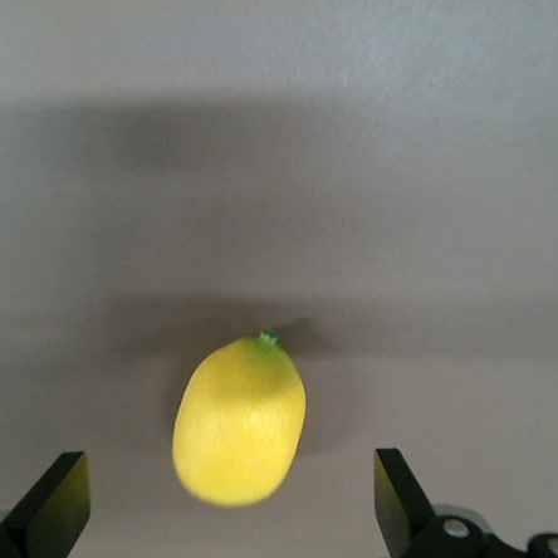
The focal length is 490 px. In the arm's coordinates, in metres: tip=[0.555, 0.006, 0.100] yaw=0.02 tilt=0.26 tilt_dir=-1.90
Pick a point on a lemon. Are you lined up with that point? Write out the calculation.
Lemon: pixel (243, 404)
Going straight down, the gripper lands at: (255, 344)
Gap right in the picture ~ -0.003 m
Gap up in the picture ~ -0.018 m
Picture right, in the arm's axes = (cos(yaw), sin(yaw)) = (cos(0.02), sin(0.02)) = (1.000, 0.020)
Picture up, in the arm's axes = (-sin(yaw), cos(yaw)) = (-0.020, 1.000)
Move = gap right * picture right + gap up * picture up = -0.003 * (1.000, 0.020) + (-0.018) * (-0.020, 1.000) = (-0.003, -0.018) m
New position = tip + move = (0.555, 0.006) + (-0.003, -0.018) = (0.552, -0.012) m
Length of the move = sqrt((-0.003)**2 + (-0.018)**2) = 0.018 m
Lined up (within 0.02 m)? 0.018 < 0.02, so yes
